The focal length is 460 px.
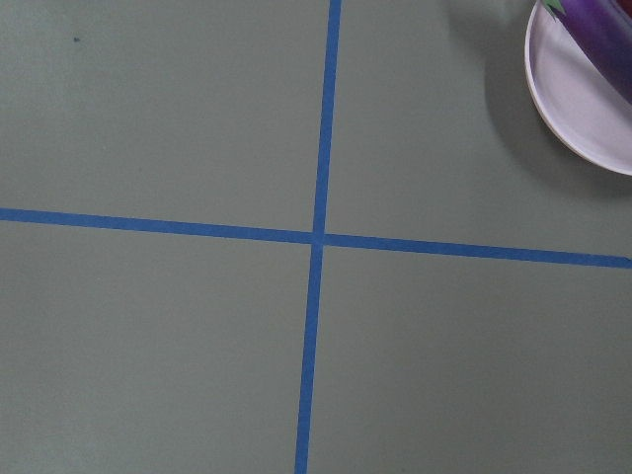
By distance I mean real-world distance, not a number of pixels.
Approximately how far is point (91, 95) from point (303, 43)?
185 mm

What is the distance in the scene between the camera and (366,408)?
37.7 centimetres

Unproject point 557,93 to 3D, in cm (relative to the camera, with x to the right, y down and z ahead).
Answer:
(20.6, -12.4, 39.0)

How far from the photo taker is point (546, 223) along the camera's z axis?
39.2cm

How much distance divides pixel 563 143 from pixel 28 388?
49.0cm

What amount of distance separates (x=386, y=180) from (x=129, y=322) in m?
0.243

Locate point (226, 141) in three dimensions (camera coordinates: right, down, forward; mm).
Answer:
(-75, -82, 387)

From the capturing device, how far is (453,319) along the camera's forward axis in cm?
38.4

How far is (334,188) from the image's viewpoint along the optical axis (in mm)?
388

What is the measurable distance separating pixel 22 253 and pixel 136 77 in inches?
6.83

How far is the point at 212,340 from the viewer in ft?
1.232

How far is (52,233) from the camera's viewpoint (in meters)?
0.376

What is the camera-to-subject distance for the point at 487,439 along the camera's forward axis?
1.243 feet

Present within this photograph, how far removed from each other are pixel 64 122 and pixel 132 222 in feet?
0.334

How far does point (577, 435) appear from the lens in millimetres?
381

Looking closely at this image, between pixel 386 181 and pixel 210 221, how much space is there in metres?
0.152

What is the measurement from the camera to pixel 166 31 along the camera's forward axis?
391 millimetres

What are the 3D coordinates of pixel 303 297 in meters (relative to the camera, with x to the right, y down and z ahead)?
(-0.010, 0.049, 0.381)
